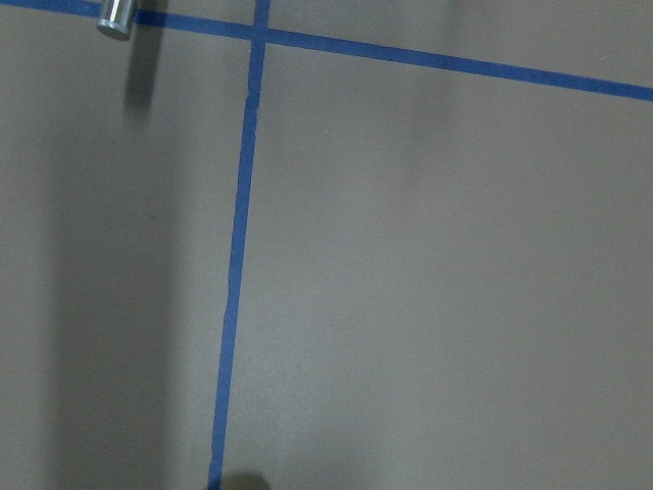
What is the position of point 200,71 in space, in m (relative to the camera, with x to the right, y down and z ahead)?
(-0.090, -0.122, 0.335)

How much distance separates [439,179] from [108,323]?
269 mm

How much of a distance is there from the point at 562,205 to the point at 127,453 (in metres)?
0.389

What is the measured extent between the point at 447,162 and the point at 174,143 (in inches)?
7.96

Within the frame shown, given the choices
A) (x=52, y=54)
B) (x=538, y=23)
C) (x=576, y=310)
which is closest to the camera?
(x=52, y=54)

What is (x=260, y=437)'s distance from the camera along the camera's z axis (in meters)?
0.369

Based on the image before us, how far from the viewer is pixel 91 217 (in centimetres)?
33.9

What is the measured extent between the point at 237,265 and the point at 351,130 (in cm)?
13.2

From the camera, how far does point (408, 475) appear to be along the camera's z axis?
0.385m

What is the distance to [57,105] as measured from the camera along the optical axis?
0.328m

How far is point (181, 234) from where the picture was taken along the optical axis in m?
0.346

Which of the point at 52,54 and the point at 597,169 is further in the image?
the point at 597,169

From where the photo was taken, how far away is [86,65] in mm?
327

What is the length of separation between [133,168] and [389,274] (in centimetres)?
20.4

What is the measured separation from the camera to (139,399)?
1.169 feet

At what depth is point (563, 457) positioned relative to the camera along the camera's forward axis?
39.7cm

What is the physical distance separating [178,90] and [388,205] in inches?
6.83

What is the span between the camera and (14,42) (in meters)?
0.321

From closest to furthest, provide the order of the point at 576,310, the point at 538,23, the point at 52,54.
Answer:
the point at 52,54 → the point at 538,23 → the point at 576,310

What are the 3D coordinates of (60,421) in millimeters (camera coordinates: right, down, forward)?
(-200, 133, 352)

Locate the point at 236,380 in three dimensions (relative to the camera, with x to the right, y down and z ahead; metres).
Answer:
(-0.070, 0.105, 0.362)

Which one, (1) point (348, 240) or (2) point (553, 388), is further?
(2) point (553, 388)

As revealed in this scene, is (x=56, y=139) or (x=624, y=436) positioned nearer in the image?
(x=56, y=139)
